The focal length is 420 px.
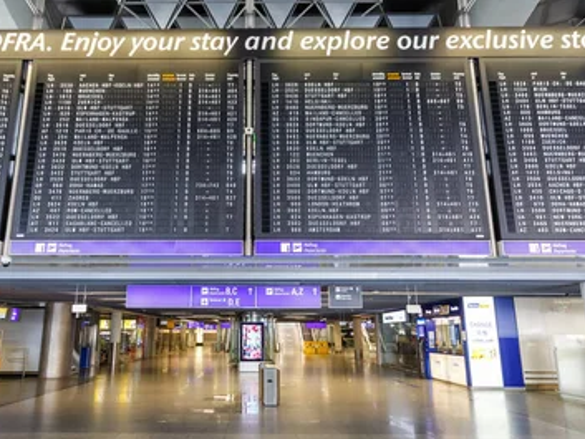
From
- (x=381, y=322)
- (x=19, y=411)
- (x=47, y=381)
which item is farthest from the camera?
(x=381, y=322)

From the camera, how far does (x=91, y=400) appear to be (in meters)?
9.58

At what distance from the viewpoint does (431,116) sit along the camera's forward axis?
575cm

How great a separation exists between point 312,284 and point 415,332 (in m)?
11.6

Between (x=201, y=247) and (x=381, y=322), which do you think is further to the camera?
(x=381, y=322)

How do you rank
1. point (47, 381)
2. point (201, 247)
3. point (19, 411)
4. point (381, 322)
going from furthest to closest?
point (381, 322), point (47, 381), point (19, 411), point (201, 247)

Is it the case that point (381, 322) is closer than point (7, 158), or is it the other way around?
point (7, 158)

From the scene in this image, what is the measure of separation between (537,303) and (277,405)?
9.22 metres

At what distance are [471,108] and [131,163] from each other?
174 inches

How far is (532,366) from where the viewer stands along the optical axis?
13473 millimetres

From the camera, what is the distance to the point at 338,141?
219 inches

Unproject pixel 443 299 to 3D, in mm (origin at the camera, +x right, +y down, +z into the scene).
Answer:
(4945, 2694, 14671)

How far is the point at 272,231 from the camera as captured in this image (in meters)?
5.12

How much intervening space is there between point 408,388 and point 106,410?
28.4ft

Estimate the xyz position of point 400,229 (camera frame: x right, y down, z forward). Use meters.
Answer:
(1.27, 0.13, 5.29)

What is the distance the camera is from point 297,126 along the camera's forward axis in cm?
555

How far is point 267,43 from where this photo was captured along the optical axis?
587cm

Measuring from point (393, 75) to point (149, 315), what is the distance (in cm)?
2121

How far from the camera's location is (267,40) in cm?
589

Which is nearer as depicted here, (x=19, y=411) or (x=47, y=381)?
(x=19, y=411)

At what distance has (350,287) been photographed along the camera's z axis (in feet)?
24.4

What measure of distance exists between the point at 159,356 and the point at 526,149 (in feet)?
88.5

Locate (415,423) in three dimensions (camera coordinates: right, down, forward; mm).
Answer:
(2179, 3711, 7812)
